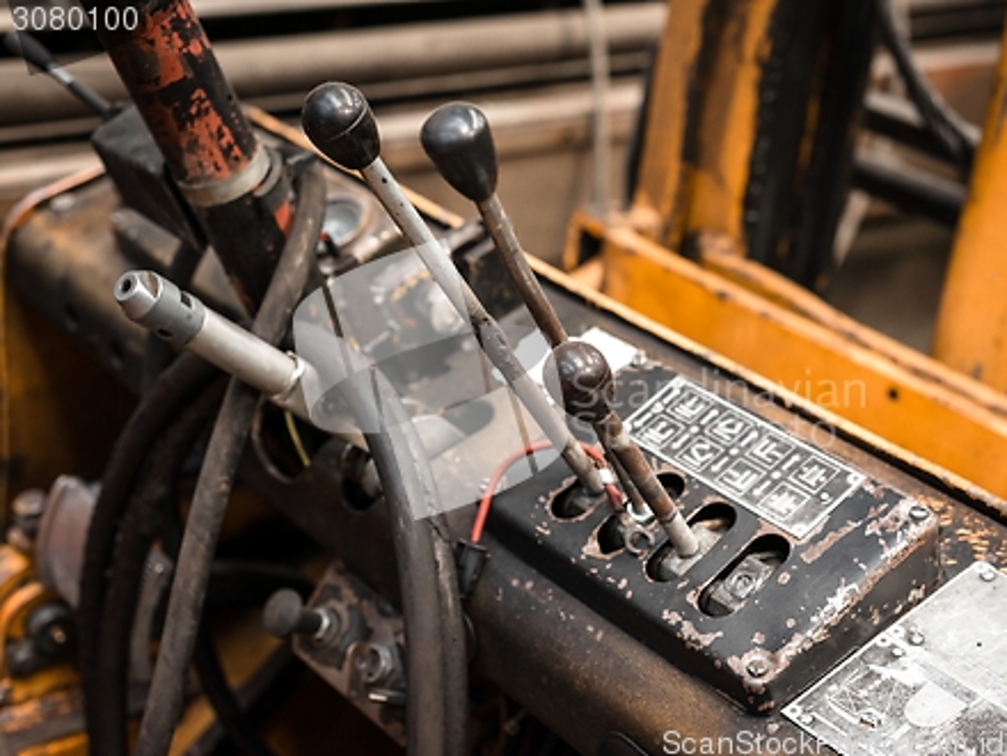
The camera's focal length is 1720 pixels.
**Is the metal pipe at 213,337 out past 600 millimeters from the camera?**
yep

**Measure how far the red wire at 509,463 and the metal pipe at 213,337 are from each other. (Unit: mm)**
232 millimeters

**When you look at this picture and think about how far things are from the camera, which would you say is nearer, the red wire at 509,463 or the control lever at 477,182?**
the control lever

**Guess how far the metal lever shaft at 362,156 is from the lens. (Unit: mm)**
1010 millimeters

**Camera-to-metal label plate at 742,457 range (mm)?**
1163 millimeters

**What's the range from the camera to the spot at pixel 177,402 (mm)?**
1219 millimeters

**Tell me the distance from the viewpoint to the hydraulic hose at 225,475. (Unit: mm)**
1150 millimeters

